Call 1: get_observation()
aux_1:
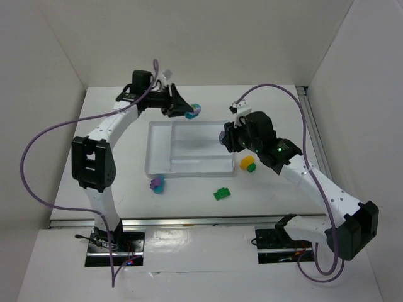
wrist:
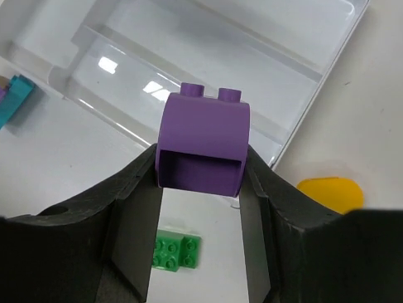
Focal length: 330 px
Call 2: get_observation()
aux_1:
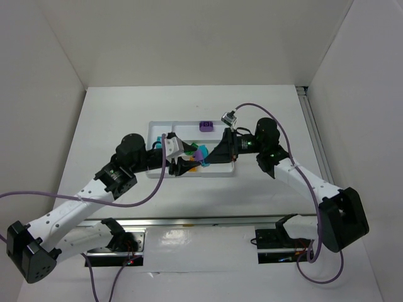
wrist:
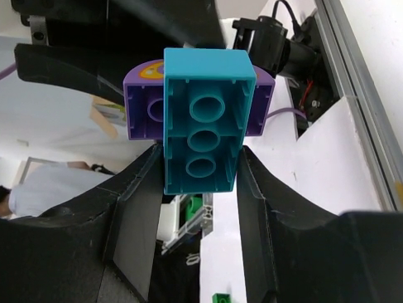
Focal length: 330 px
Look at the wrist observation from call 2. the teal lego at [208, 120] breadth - 0.031 metres
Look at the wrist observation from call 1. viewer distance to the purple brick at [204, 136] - 0.113 metres
